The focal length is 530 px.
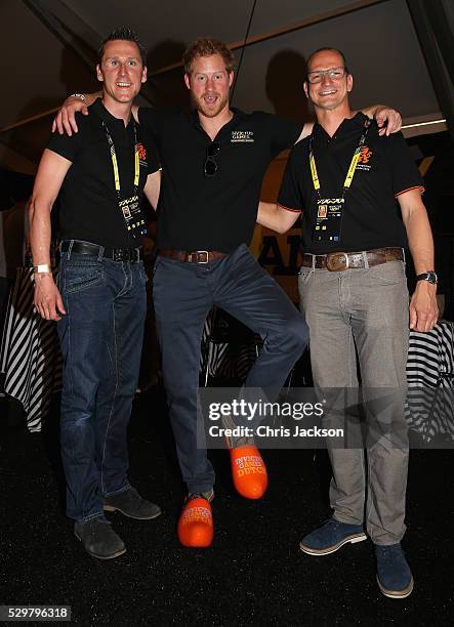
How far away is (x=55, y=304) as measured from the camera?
2.01 meters

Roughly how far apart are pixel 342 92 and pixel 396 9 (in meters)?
4.69

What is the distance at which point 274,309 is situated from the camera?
6.76 ft

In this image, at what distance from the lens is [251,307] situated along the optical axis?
2104mm

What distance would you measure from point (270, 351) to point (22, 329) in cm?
229

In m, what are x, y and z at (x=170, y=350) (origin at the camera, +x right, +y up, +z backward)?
(-0.22, -0.15, -2.11)

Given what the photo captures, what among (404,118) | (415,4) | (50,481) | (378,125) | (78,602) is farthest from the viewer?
(404,118)

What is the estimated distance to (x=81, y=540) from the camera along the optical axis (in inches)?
81.7

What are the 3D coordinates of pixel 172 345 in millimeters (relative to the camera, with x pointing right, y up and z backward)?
(-215, -128, -2105)

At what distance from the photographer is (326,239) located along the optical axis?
6.59 ft

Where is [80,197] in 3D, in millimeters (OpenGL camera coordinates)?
(-584, 463, -2119)

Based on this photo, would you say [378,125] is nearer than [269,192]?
Yes

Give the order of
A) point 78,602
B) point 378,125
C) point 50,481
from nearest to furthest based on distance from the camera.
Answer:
point 78,602
point 378,125
point 50,481

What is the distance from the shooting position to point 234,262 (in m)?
2.13

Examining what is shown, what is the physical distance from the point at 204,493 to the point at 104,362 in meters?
0.68

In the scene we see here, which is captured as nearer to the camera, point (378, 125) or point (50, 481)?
point (378, 125)

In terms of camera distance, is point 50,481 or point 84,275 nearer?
point 84,275

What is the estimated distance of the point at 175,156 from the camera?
2.20 metres

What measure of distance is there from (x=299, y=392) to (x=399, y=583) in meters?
2.44

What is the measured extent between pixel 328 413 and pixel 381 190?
882mm

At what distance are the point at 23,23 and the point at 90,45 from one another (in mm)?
858

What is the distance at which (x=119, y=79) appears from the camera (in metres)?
2.13

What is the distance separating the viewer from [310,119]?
26.5 feet
